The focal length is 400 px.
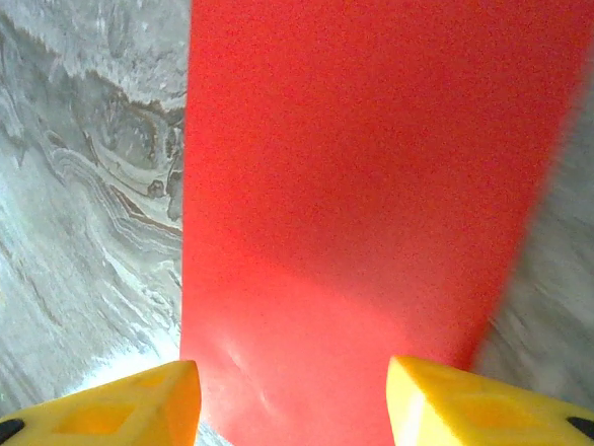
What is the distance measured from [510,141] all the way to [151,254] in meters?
0.128

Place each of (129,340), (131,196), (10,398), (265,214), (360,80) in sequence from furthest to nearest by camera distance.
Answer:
(10,398) > (129,340) > (131,196) > (265,214) > (360,80)

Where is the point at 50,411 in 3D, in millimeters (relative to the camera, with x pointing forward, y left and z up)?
(66, 43, -32)

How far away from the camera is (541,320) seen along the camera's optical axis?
0.085 metres

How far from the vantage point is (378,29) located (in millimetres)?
87

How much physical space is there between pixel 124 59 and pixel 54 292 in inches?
5.57

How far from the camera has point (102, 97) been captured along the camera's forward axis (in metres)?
0.146

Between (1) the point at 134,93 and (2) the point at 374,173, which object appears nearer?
(2) the point at 374,173

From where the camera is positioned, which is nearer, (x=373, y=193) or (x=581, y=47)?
(x=581, y=47)

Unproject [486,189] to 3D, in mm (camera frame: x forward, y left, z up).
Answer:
(84, -40, 7)

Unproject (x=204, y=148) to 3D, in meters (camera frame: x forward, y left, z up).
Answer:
(0.124, 0.029, 0.023)

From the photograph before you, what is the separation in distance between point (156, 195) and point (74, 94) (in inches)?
2.22

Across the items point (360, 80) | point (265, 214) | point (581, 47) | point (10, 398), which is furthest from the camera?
point (10, 398)

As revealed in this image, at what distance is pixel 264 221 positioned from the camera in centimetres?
11.8

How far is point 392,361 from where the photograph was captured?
0.090m

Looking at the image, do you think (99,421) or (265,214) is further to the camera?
(265,214)

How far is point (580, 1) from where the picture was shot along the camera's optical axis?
0.069 metres

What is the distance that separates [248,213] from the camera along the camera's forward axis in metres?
0.120

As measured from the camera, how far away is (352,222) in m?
0.102

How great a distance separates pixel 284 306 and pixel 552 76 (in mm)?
88

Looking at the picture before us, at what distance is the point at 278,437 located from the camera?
0.138 m

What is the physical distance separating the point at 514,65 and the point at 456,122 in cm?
1.4

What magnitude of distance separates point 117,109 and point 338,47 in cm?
9.1
